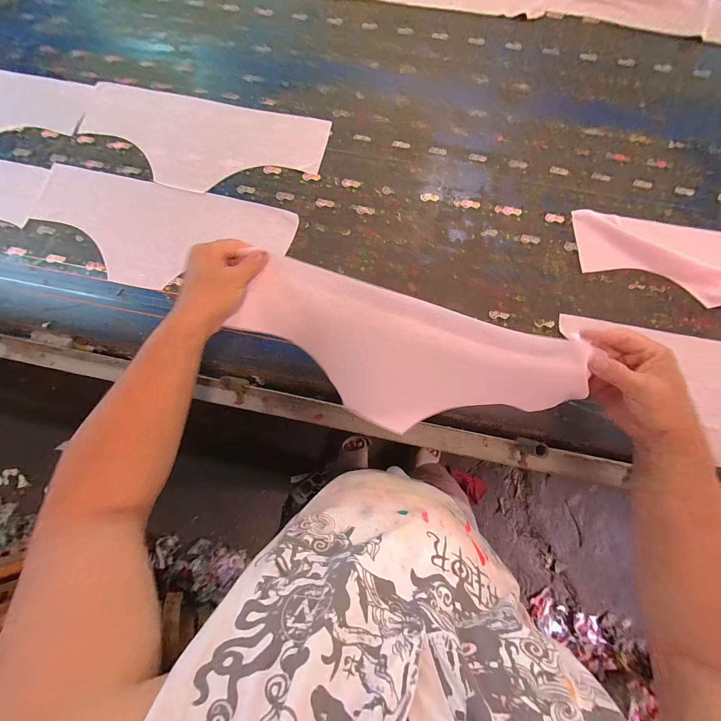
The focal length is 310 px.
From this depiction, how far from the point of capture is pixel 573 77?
62.2 centimetres

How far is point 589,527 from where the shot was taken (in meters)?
1.279

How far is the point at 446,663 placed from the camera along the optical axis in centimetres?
21.4

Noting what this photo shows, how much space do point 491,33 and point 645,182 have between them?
0.433 metres

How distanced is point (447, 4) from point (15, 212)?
0.944 metres

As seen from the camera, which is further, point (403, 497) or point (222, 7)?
point (222, 7)

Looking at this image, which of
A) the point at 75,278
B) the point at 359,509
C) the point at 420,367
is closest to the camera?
the point at 359,509

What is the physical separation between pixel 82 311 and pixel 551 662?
2.514 ft

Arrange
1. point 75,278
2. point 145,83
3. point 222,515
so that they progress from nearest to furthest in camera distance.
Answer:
1. point 75,278
2. point 145,83
3. point 222,515

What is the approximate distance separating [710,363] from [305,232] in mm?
724

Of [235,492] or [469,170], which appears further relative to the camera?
[235,492]

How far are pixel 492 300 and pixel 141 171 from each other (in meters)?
0.698

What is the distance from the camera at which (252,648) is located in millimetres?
219

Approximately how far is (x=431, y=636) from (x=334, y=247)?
53.1 centimetres

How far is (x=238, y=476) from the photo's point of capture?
4.488 ft

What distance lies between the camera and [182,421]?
389mm

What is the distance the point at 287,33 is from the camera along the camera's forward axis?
2.138 feet

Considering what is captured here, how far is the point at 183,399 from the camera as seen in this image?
382mm

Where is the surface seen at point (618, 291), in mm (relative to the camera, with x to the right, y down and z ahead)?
(447, -120, 539)

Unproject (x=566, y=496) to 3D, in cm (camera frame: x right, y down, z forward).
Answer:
(87.9, 58.0, 132.5)

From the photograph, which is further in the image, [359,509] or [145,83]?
[145,83]

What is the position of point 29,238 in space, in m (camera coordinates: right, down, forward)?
(-0.600, -0.221, 0.564)

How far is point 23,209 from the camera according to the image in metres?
0.576
